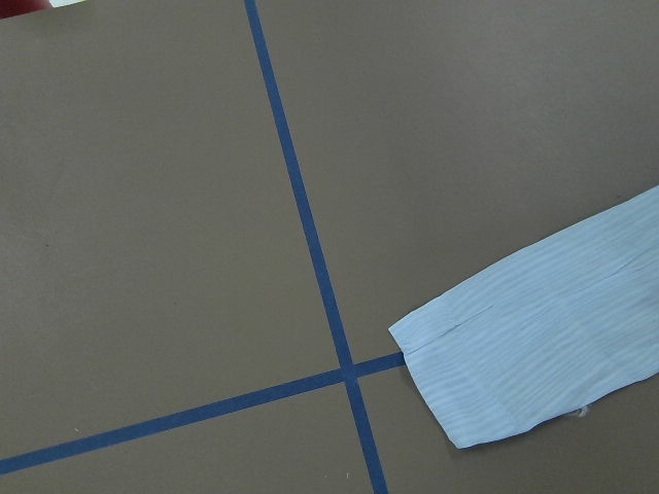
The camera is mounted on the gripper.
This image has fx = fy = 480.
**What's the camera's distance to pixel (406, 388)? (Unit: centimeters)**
35.5

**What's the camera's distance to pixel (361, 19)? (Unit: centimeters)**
45.1

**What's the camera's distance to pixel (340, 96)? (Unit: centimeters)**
42.7

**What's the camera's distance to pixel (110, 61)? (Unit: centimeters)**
43.8

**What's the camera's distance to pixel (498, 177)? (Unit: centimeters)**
40.3

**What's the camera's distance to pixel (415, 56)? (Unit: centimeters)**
43.9

